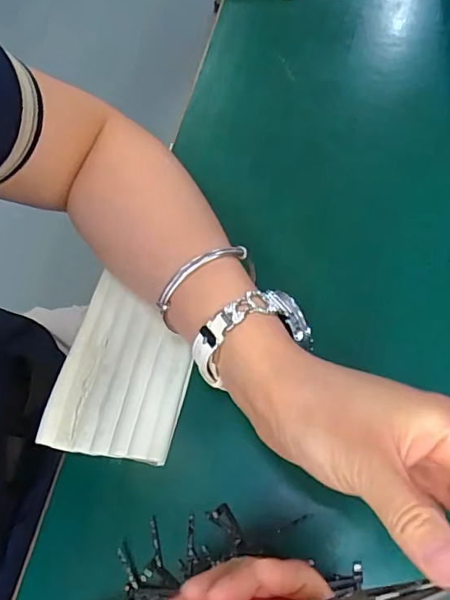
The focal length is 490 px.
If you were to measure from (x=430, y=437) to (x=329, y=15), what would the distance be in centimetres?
41.0

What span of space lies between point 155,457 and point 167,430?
0.017 meters

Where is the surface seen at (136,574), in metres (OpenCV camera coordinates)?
(-0.048, 0.155, 0.279)

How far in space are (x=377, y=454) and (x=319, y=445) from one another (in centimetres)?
2.4

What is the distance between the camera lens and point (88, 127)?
330 millimetres

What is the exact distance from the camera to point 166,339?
0.332m

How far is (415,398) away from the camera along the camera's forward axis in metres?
0.203

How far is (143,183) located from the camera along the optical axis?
0.317 meters

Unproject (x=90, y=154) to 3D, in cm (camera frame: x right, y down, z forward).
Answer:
(-8.2, -9.0, 32.7)

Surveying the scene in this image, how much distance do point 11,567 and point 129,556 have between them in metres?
0.128

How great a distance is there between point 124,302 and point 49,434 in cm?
9.5

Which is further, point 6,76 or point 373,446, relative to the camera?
point 6,76

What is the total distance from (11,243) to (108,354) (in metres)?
0.296

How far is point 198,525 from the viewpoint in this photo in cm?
28.8

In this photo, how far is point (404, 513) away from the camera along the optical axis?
182 millimetres

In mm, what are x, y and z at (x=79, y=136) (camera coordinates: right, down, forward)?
(-89, -101, 329)

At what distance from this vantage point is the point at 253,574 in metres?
0.206

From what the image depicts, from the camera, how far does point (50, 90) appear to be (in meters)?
0.326

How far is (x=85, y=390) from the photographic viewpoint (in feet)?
1.061
